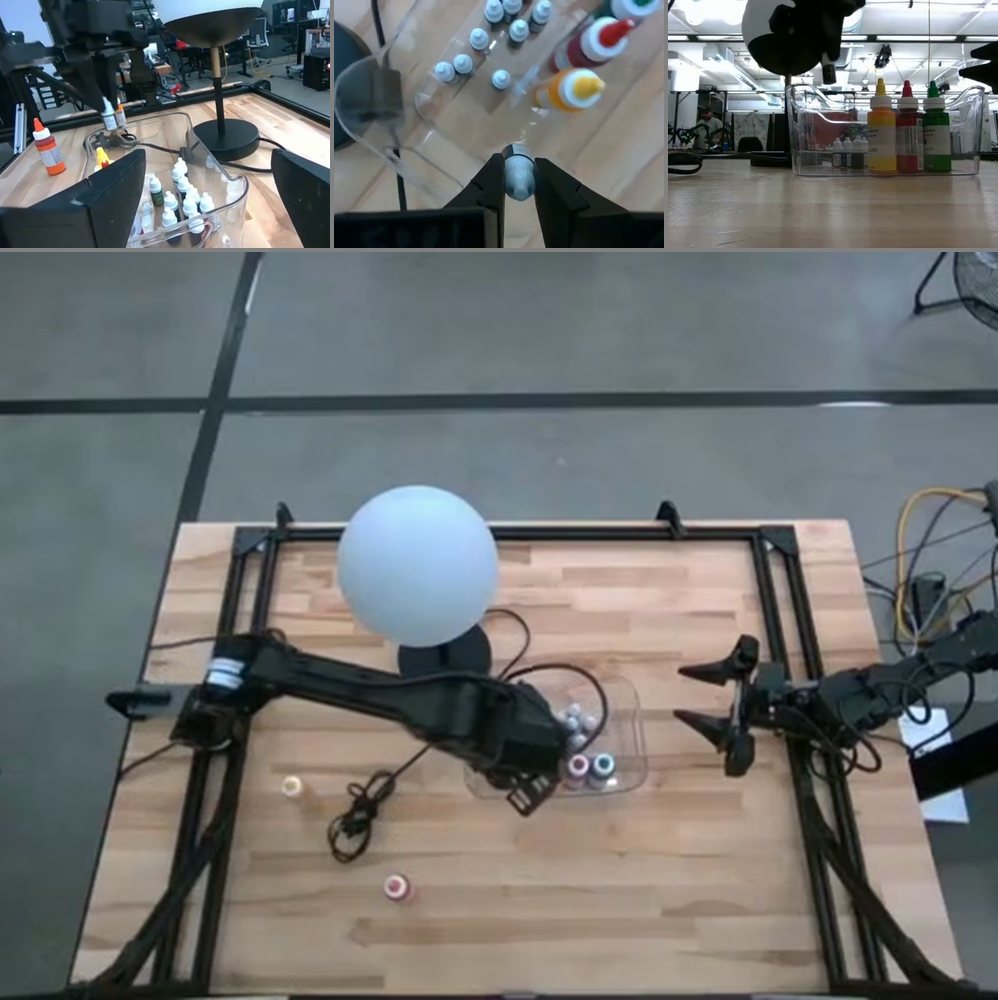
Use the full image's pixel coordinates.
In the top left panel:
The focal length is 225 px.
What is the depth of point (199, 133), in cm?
49.8
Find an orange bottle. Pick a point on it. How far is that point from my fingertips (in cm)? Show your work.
Where the fingertips would meet: pixel (215, 163), depth ≈ 10.9 cm
Orange bottle: pixel (46, 149), depth ≈ 43.9 cm
Ahead = object depth − fingertip depth = 43.9 − 10.9 = 33.0 cm
Right of the fingertips ≈ -30.2 cm
Down from the fingertips ≈ 2.9 cm
Straight-line distance = √(ahead² + right² + down²) = √(33.0² + (-30.2)² + 2.9²) = 44.8 cm
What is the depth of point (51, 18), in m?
0.256
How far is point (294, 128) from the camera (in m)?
0.512
